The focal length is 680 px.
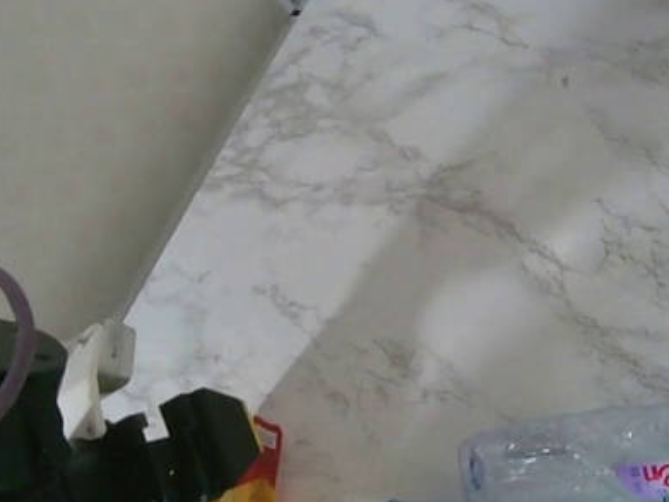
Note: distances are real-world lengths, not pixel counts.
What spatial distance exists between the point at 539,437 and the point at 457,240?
0.19 meters

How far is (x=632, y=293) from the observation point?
415 millimetres

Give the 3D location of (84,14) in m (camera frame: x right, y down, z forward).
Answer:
(-0.233, -0.219, 0.659)

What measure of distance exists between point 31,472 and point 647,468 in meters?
0.29

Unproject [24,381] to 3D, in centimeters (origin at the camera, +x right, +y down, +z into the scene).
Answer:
(-13.0, 5.5, 28.2)

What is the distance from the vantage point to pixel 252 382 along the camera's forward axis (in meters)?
0.54

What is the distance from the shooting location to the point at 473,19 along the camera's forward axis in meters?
0.60

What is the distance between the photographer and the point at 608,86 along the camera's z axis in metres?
0.50

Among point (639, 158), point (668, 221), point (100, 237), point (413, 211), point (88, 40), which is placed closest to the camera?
point (668, 221)

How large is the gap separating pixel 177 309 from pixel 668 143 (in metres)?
0.43

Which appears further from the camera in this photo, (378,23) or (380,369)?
(378,23)

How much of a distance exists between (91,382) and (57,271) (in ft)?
1.13

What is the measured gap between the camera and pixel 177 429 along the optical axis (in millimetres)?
375

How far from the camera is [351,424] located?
477 millimetres

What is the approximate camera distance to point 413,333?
486 mm

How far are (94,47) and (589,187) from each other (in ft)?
1.57

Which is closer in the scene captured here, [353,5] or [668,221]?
[668,221]

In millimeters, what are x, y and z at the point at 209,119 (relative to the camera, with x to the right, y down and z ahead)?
(-141, -148, 785)

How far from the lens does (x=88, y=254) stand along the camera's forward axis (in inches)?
27.80

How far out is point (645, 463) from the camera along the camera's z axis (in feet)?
1.04

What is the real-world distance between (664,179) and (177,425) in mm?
345

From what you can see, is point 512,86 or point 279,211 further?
point 279,211

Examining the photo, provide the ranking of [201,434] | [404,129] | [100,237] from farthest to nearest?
[100,237]
[404,129]
[201,434]
